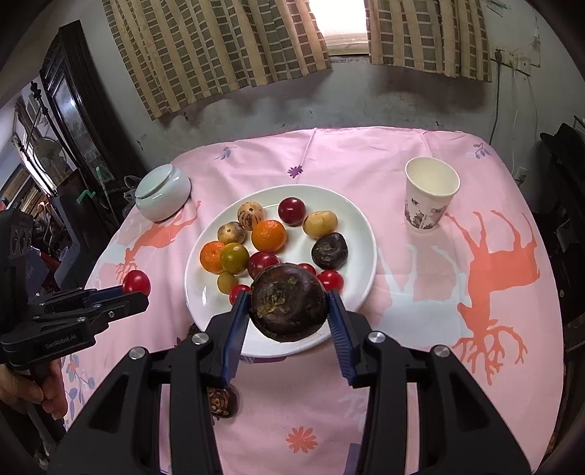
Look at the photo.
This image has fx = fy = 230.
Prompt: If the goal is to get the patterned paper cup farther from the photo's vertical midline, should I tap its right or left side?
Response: left

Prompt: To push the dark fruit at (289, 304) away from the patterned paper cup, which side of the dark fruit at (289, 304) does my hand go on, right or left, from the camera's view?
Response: right

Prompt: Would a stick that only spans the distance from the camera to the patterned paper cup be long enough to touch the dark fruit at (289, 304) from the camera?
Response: yes

